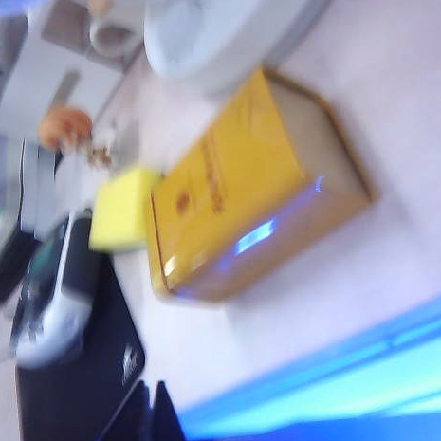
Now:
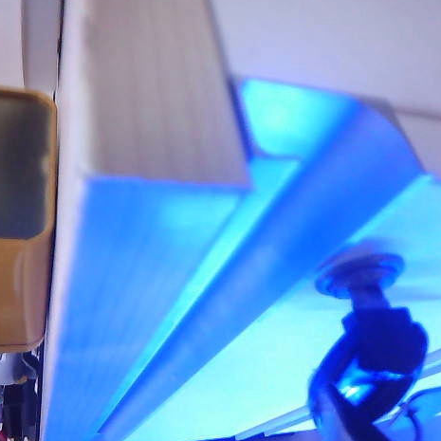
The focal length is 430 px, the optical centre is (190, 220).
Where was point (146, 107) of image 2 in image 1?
out of view
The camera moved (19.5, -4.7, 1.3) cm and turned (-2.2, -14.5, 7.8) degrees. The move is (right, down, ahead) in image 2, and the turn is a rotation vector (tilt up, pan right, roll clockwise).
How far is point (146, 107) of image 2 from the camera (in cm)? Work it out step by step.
Match in image 1: out of view, so can't triangulate
Estimated depth: about 6.7 cm
